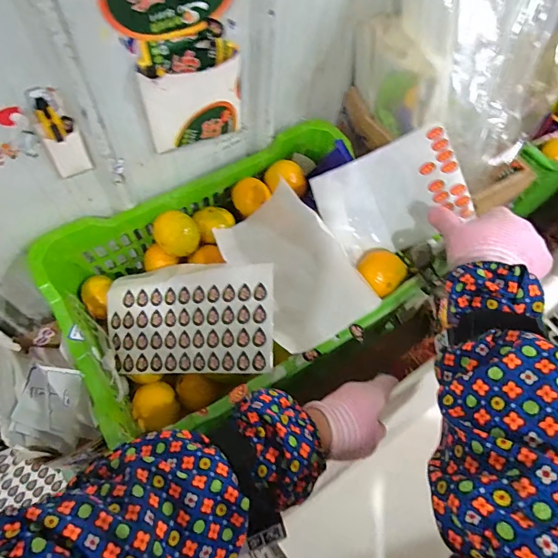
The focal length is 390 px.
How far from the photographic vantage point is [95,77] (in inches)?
15.17

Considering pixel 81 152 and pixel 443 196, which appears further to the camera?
pixel 443 196

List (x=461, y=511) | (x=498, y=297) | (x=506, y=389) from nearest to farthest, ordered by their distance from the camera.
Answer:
(x=461, y=511), (x=506, y=389), (x=498, y=297)

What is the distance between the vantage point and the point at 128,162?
496 millimetres

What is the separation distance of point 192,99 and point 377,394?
0.388 m

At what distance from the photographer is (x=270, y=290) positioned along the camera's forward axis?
48.4cm

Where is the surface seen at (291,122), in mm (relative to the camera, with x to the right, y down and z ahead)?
(20, -247, 622)

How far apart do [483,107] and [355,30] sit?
0.210m

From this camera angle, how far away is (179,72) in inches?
17.16

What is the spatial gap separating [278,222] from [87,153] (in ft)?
0.812

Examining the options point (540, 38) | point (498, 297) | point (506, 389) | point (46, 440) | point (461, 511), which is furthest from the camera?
point (46, 440)

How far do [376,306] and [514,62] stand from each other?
31.3 centimetres

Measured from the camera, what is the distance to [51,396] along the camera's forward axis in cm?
52.6

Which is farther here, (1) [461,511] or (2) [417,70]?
(2) [417,70]

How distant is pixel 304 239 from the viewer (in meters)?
0.527

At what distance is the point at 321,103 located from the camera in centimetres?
64.0

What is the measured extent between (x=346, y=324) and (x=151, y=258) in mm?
307

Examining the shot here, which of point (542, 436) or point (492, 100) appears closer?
point (542, 436)

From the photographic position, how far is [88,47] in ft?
1.182

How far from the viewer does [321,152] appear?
643 millimetres

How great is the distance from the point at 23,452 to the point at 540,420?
0.521 meters

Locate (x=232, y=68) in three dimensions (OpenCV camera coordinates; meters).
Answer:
(-0.053, -0.239, 0.451)

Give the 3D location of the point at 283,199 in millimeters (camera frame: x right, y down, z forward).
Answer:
(6, -112, 554)
